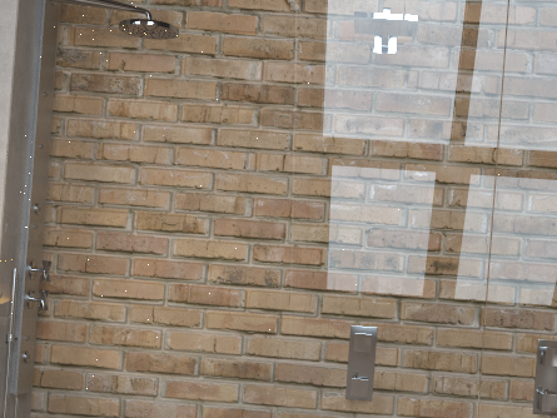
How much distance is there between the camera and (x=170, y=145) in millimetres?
2745

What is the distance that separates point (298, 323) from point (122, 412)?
1.59ft

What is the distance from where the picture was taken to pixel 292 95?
2.73m

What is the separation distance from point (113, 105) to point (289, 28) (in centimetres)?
47

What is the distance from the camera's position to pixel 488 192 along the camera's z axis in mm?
2669

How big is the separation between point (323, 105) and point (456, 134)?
0.33 metres

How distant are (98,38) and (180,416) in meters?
0.95

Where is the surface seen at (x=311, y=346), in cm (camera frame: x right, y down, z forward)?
(8, 33, 267)

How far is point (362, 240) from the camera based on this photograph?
2682 millimetres

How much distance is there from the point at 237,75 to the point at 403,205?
515 millimetres

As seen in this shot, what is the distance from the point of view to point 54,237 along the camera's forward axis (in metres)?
2.75

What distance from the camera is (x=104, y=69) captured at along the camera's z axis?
2775 millimetres

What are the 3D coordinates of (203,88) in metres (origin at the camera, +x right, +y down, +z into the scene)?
(-0.18, -0.29, 2.75)

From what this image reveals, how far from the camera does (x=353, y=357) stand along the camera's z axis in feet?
8.72

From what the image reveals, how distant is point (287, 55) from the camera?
2.74m

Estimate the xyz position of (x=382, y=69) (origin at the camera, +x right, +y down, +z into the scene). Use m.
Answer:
(0.25, -0.33, 2.72)

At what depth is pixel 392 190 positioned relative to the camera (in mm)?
2689

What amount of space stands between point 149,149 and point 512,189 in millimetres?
885

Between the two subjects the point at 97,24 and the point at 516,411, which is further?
the point at 97,24
